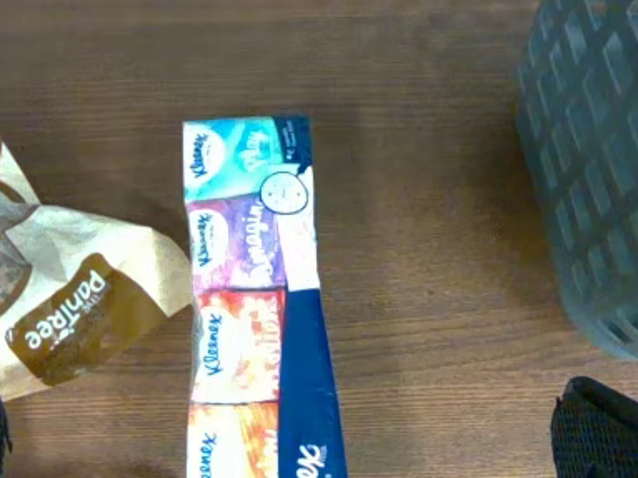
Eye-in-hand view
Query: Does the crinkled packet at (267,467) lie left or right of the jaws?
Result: Left
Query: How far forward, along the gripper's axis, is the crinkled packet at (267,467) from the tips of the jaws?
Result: About 9.7 centimeters
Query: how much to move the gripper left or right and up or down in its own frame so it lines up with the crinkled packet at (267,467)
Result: Left: 1.1 centimeters, down: 13.2 centimeters
